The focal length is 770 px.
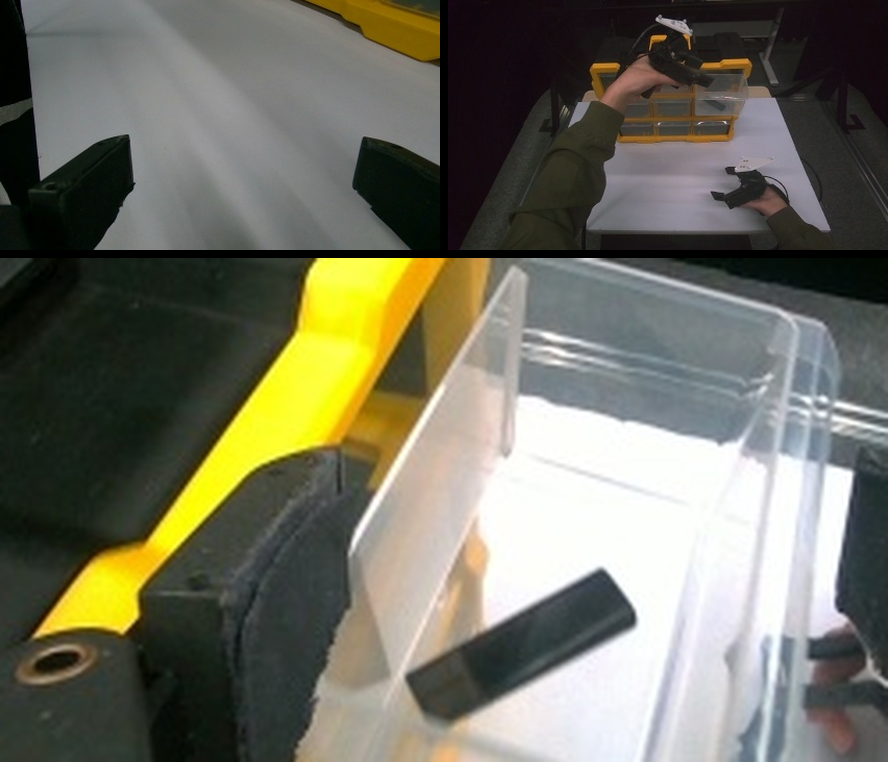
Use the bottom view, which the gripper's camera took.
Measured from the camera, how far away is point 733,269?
1.426 metres

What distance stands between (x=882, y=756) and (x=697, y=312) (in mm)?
329

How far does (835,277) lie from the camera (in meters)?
1.369

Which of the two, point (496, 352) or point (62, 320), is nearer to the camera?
point (62, 320)

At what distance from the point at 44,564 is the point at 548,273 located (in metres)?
0.129

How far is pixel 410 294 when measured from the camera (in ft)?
0.529

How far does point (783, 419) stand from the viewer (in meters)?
0.160

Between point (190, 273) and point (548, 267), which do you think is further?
point (548, 267)

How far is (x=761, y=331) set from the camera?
177 millimetres

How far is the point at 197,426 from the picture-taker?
13.8 cm

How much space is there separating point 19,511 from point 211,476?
0.028 metres

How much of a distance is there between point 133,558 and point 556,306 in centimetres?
12.3

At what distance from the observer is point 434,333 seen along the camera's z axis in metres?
0.200

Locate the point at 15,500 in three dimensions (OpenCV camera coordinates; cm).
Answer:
(-6.7, -0.2, 13.0)

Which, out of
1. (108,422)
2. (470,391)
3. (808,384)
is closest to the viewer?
(108,422)

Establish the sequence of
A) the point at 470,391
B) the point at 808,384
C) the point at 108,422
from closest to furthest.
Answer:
the point at 108,422
the point at 808,384
the point at 470,391

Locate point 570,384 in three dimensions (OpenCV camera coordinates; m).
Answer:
(0.036, -0.036, 0.215)

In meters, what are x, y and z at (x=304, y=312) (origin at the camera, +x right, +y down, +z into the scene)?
(-0.027, -0.039, 0.151)

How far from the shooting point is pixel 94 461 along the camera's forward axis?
13.4 centimetres

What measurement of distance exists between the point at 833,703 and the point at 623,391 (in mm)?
227

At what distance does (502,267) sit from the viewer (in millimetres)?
192

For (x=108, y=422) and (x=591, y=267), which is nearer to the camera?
(x=108, y=422)

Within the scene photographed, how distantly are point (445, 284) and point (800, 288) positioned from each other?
145.4 centimetres
